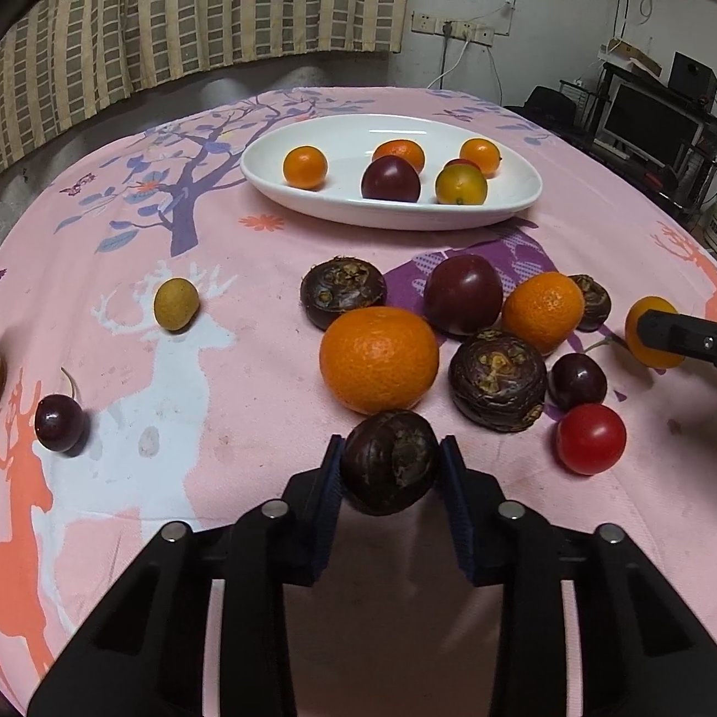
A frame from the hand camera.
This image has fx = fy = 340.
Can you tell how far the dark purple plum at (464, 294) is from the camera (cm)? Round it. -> Approx. 15 cm.
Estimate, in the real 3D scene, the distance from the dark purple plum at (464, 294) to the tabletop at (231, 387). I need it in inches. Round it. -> Approx. 4 in.
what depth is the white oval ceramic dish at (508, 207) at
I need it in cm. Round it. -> Approx. 19 cm.
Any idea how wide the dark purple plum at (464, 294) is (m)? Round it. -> Approx. 0.04 m.
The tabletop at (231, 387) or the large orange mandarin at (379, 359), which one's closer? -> The large orange mandarin.
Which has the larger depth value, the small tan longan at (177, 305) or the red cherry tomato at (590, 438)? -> The small tan longan.
